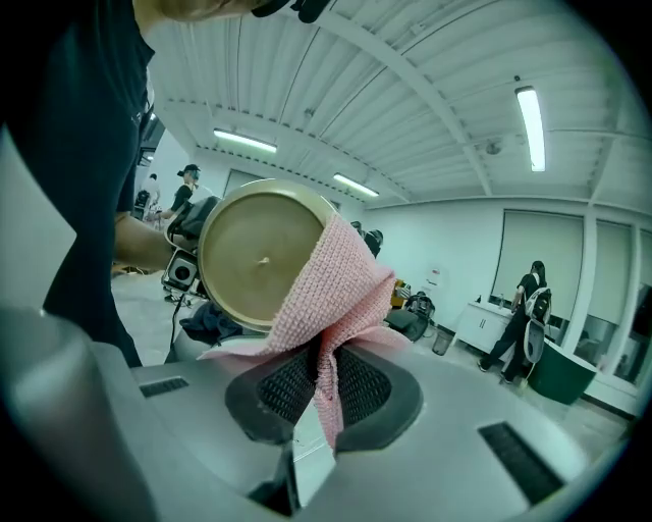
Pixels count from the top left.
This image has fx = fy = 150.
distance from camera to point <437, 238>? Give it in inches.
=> around 116.5 in
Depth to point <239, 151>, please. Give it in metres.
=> around 3.064 m
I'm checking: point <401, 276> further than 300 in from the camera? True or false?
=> false
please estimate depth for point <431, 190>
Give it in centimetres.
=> around 297.4 cm
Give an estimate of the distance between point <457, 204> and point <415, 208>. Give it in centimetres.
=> around 107.0 cm
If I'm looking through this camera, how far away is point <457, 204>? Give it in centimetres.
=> around 263.4 cm
